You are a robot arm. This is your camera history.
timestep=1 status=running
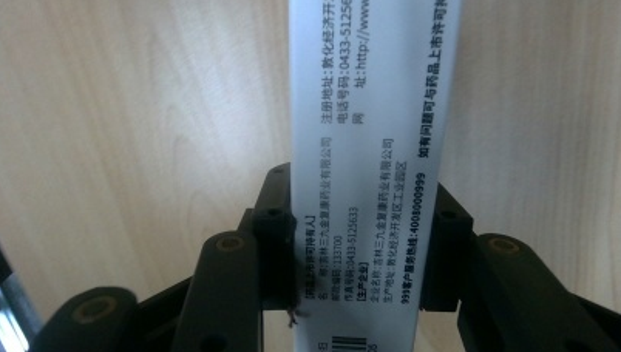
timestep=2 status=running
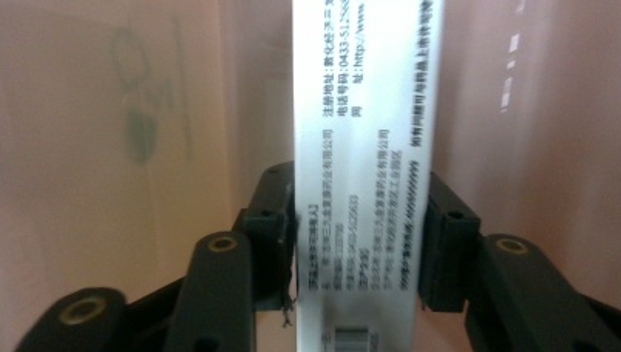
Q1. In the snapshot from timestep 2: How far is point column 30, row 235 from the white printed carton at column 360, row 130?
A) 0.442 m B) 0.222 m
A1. B

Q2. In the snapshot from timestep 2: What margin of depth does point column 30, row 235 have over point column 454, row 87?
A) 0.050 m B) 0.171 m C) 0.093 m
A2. A

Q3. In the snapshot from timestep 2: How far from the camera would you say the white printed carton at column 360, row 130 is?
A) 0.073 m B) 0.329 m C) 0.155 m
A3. A

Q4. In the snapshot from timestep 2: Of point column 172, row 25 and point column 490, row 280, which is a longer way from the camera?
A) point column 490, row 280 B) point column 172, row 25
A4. B

